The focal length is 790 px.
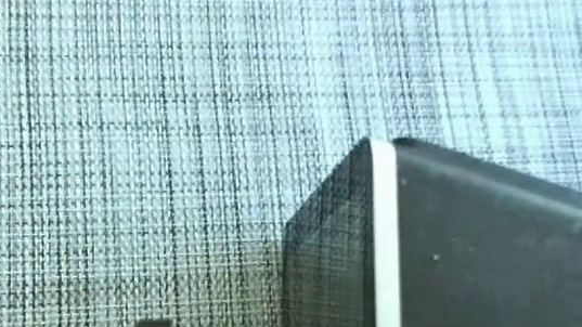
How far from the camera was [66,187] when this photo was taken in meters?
0.26

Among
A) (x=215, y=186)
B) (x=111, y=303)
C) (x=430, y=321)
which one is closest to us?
(x=430, y=321)

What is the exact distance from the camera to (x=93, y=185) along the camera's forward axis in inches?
10.35

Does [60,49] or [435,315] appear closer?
[435,315]

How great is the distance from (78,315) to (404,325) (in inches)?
4.67

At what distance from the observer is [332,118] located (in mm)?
292

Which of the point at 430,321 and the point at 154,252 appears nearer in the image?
the point at 430,321

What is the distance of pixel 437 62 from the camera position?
310 millimetres

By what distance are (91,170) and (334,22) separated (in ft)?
0.35

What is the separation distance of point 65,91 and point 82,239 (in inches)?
2.07

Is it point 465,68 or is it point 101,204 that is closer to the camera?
point 101,204

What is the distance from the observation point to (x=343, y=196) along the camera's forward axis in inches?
8.07

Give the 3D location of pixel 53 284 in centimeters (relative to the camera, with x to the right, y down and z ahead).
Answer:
(-7.6, 3.9, 24.9)

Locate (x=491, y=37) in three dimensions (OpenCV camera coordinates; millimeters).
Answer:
(76, -48, 318)

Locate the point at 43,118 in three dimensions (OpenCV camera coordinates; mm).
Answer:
(-83, -15, 266)

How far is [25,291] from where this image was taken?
24.6 centimetres

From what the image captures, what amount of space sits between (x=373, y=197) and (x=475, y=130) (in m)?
0.13

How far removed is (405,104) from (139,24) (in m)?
0.10

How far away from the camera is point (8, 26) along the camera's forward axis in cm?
27.4

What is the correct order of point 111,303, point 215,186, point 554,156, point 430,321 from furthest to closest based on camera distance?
point 554,156, point 215,186, point 111,303, point 430,321

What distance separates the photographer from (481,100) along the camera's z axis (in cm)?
30.9

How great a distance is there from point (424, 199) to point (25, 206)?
0.448 ft

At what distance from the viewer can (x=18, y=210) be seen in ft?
0.83
